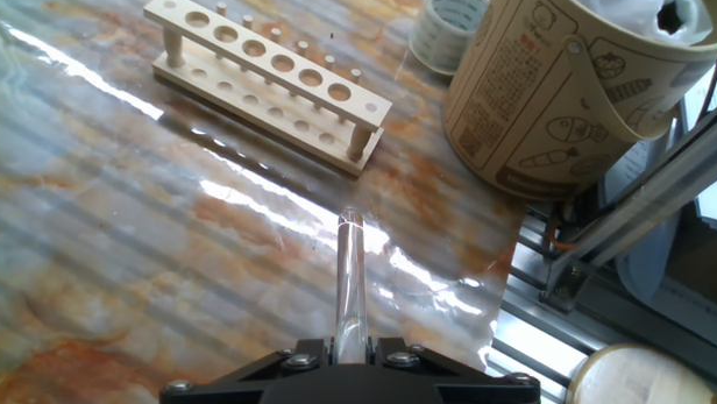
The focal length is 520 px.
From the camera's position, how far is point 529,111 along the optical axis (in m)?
0.48

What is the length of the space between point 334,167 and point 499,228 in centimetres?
18.1

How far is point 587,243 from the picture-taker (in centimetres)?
48.1

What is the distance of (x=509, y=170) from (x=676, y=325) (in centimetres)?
22.7

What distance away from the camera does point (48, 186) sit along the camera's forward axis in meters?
0.45

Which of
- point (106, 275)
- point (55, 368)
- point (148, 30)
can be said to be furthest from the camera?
point (148, 30)

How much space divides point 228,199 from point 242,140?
7.0 cm

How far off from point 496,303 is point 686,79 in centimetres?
24.5

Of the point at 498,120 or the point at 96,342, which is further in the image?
the point at 498,120

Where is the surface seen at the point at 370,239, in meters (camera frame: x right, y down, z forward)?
(0.012, 0.035, 0.497)

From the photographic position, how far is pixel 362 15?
667 millimetres

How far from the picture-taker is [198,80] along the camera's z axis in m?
0.53

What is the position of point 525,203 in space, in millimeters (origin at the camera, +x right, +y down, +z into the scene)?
(180, 1, 566)

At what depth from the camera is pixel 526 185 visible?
1.789 ft

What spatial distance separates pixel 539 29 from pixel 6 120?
1.539 ft

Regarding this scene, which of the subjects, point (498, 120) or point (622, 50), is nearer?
point (622, 50)

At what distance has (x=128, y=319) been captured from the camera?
41.0cm

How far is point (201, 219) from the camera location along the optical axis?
46.8 cm

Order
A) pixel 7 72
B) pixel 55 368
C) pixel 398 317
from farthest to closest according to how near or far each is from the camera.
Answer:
pixel 7 72
pixel 398 317
pixel 55 368

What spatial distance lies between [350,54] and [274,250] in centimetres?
27.7

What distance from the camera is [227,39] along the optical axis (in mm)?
487

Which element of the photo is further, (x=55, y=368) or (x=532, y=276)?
(x=532, y=276)

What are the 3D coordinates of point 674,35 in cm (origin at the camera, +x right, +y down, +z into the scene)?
(23.2, -12.2, 38.6)
